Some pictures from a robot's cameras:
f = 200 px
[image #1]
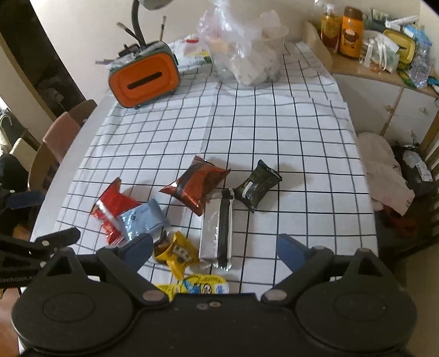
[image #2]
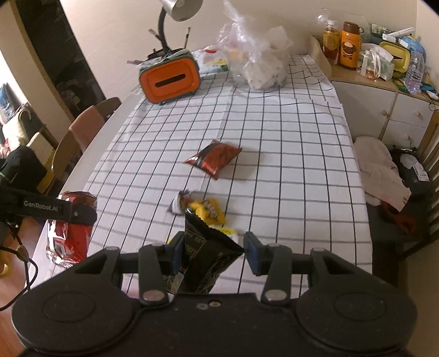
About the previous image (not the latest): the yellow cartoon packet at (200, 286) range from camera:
265 millimetres
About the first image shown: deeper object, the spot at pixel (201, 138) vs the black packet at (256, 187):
the spot at pixel (201, 138)
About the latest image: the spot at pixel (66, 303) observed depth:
40 millimetres
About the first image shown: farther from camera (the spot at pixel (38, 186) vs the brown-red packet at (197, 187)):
the spot at pixel (38, 186)
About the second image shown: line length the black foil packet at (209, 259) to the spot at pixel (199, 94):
620 millimetres
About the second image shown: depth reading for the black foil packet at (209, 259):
126 millimetres
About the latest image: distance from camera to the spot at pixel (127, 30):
789 millimetres
